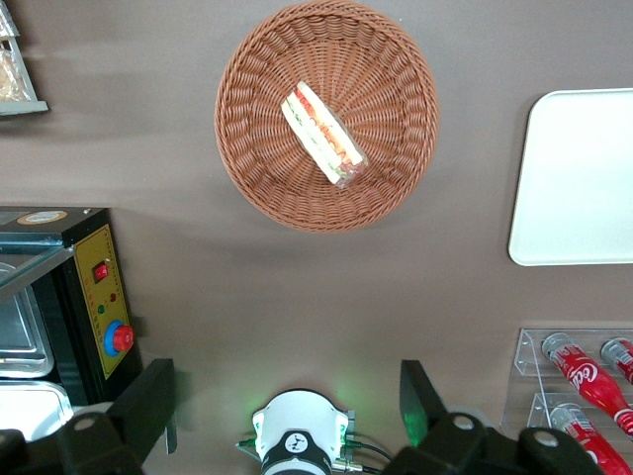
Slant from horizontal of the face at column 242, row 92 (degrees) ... 60 degrees
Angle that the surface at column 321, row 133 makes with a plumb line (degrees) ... 50 degrees
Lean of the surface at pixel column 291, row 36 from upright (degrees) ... 26 degrees
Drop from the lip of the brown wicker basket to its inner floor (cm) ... 4 centimeters
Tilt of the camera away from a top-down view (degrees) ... 21 degrees
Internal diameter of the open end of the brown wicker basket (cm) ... 27 centimeters
